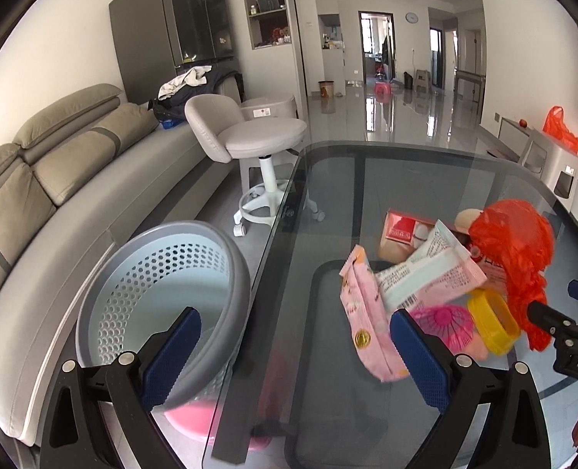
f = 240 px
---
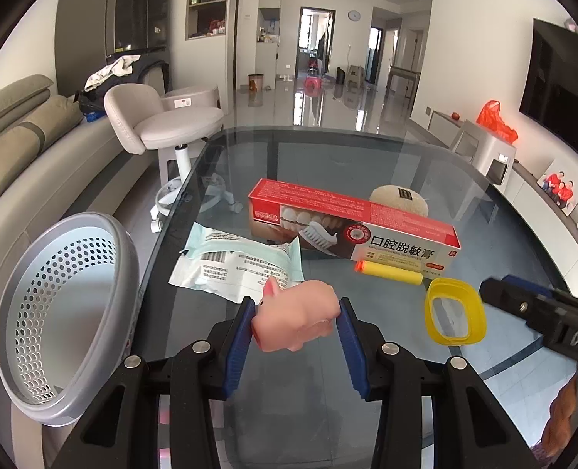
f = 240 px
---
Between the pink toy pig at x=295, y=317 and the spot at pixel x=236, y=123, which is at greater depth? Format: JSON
{"value": "spot at pixel x=236, y=123"}
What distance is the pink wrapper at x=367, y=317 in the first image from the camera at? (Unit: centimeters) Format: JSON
{"value_cm": 17.5}
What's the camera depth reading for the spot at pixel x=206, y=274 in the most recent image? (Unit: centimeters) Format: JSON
{"value_cm": 17.4}
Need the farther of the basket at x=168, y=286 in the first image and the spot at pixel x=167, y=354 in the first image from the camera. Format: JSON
{"value": "basket at x=168, y=286 in the first image"}
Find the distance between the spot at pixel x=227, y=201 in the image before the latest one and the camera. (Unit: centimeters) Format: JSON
{"value_cm": 120.3}
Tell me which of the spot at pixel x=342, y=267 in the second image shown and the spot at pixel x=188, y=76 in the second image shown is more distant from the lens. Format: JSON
{"value": "spot at pixel x=188, y=76 in the second image shown"}
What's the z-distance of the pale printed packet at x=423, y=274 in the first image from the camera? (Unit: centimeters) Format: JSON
{"value_cm": 17.2}
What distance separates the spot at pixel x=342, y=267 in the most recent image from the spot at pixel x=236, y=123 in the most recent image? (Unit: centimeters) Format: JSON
{"value_cm": 228.0}
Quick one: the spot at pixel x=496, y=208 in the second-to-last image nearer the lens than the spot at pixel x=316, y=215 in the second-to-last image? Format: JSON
{"value": true}
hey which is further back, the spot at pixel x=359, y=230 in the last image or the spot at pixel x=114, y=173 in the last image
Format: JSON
{"value": "spot at pixel x=114, y=173 in the last image"}
